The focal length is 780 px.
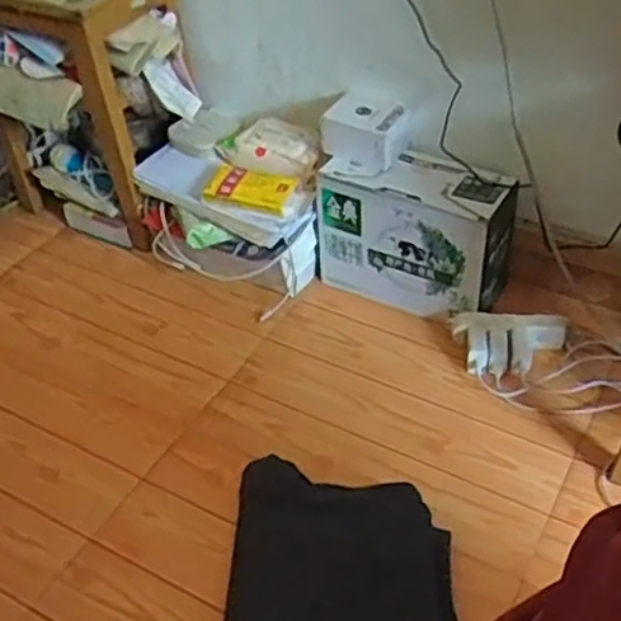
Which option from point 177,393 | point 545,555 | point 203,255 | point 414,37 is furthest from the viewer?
point 203,255

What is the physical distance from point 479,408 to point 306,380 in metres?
0.253

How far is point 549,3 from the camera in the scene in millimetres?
879

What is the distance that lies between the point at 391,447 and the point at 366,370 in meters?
0.154

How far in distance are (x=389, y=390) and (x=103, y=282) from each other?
530mm

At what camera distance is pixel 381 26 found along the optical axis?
3.401 feet

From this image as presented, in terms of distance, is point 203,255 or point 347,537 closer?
point 347,537

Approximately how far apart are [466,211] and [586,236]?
8.01 inches

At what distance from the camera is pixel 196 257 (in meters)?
1.281

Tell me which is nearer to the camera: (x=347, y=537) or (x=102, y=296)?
(x=347, y=537)

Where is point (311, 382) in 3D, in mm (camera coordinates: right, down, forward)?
(2, 106, 1149)

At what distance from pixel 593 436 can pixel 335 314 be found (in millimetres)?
439

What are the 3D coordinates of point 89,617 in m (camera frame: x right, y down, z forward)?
(-0.251, 0.351, 0.913)

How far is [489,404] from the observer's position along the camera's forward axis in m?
1.104

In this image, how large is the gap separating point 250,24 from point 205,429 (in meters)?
0.594

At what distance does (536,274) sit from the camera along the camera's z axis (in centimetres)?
122.3

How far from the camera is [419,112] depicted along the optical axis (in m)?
1.146

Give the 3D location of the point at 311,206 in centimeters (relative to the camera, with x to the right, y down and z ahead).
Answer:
(0.2, -16.0, 120.9)

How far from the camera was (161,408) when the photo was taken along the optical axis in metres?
1.137

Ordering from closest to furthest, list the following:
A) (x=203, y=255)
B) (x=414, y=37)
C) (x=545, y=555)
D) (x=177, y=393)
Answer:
1. (x=545, y=555)
2. (x=414, y=37)
3. (x=177, y=393)
4. (x=203, y=255)

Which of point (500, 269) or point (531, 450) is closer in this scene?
point (531, 450)

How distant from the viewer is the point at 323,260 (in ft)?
4.159

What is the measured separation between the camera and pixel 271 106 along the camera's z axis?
4.323ft
